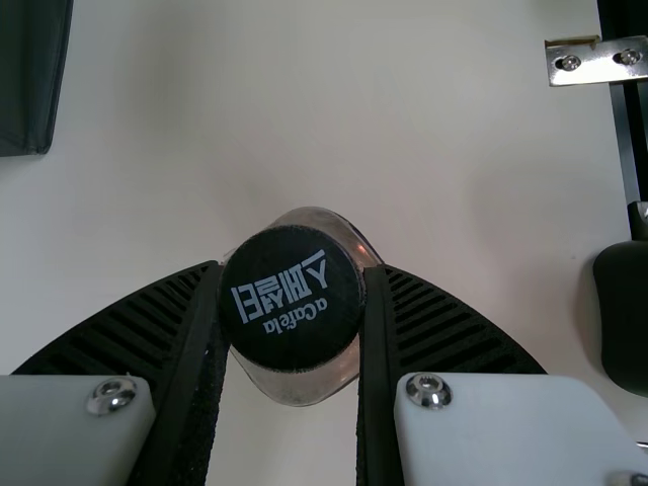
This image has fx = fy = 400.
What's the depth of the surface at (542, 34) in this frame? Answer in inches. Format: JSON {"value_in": 12}
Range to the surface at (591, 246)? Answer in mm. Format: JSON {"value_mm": 266}
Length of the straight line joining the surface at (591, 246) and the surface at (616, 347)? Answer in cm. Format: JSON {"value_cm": 7}
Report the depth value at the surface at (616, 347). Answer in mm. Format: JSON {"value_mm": 244}
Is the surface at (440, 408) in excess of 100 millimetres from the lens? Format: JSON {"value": false}
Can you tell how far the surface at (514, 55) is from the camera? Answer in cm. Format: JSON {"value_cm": 30}
